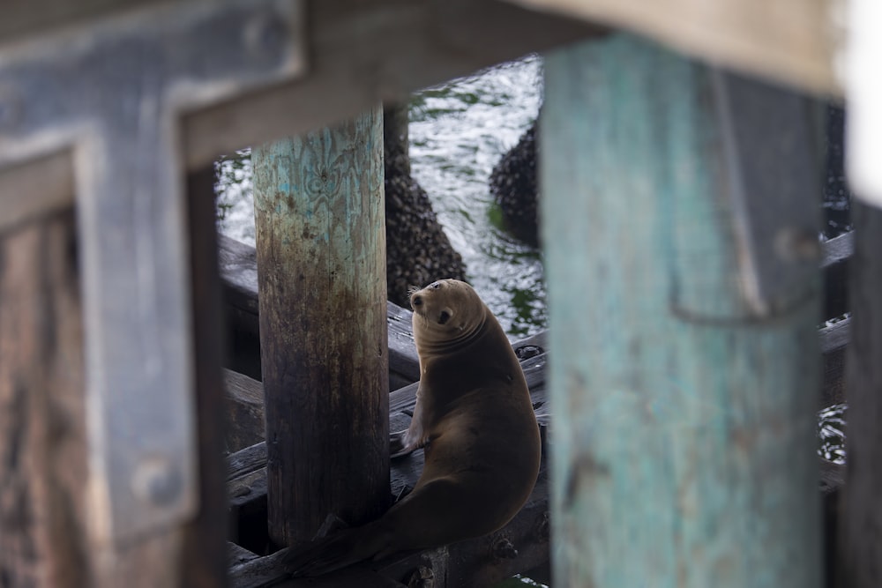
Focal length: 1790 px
Need to know how much deeper the sea lion near x=452, y=438 is than the point at x=881, y=90.
Answer: Approx. 252 centimeters.
Compute the depth of the point at x=746, y=248 in camera coordinates.
Answer: Approx. 277 centimeters.
Is the point at x=863, y=56 farther from the camera than the point at x=781, y=294, or is it the other way around?
Answer: The point at x=781, y=294.
Not the pixel distance, the real one: how far is the sea lion near x=452, y=438 from the point at x=863, y=56?
Answer: Approx. 267 centimeters.
